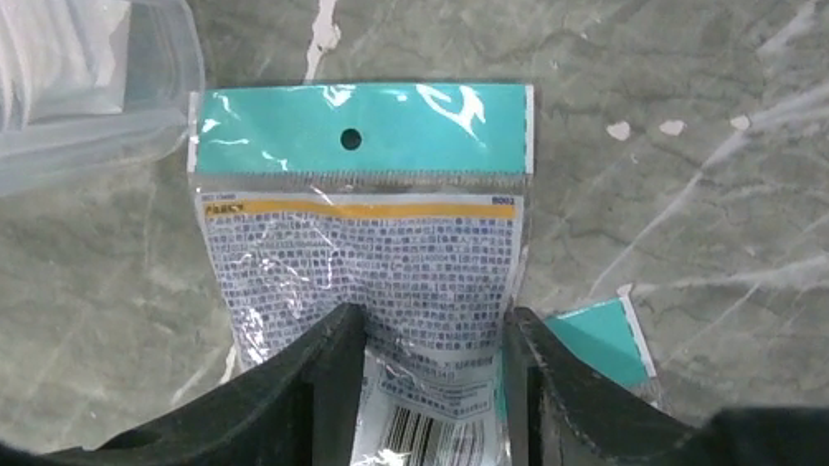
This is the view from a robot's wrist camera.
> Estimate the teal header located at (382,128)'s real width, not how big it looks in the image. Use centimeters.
Approximately 1.9 centimetres.
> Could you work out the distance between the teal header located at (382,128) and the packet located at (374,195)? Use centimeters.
Approximately 1.5 centimetres.
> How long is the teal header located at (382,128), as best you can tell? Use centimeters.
Approximately 7.9 centimetres.
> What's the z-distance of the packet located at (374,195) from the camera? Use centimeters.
Approximately 14.8 centimetres.
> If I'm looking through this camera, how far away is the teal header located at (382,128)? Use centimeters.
Approximately 14.5 centimetres.
